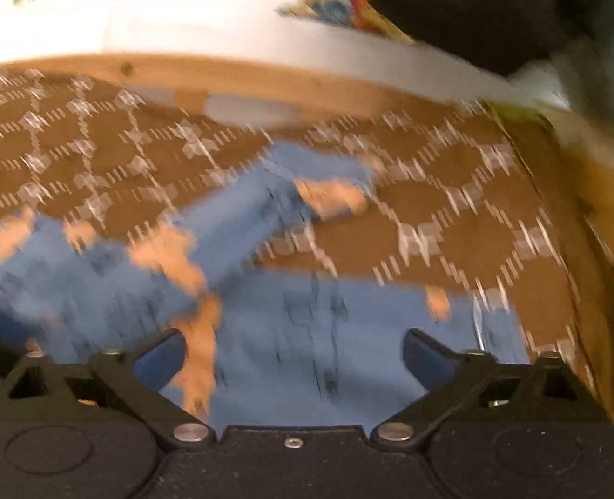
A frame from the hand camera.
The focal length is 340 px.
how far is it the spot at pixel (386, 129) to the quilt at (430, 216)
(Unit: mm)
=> 171mm
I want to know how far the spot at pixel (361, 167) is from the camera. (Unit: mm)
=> 342mm
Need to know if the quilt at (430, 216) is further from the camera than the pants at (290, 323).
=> Yes
